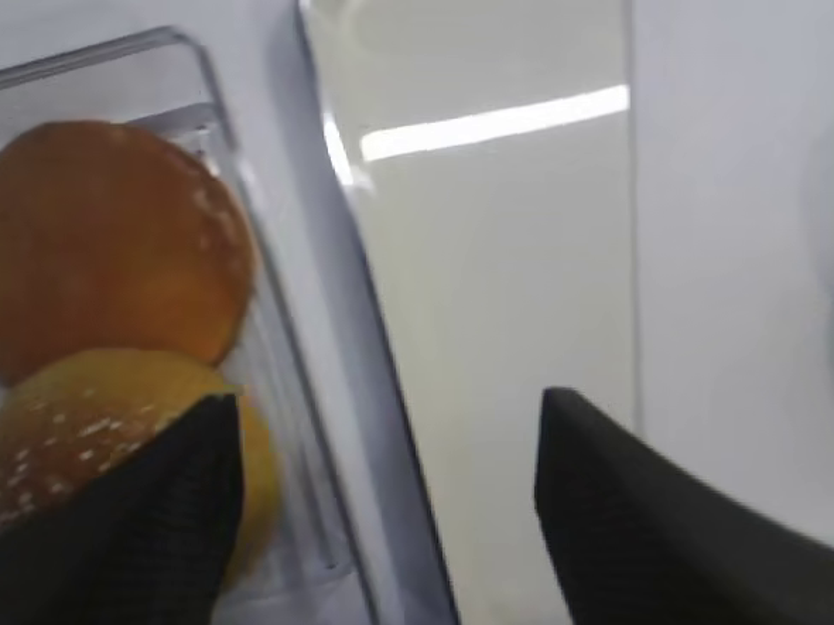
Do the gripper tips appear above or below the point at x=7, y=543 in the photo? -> Above
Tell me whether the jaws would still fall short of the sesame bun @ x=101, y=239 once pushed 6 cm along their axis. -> Yep
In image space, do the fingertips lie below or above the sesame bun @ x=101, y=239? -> Below
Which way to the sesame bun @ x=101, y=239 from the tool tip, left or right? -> Left
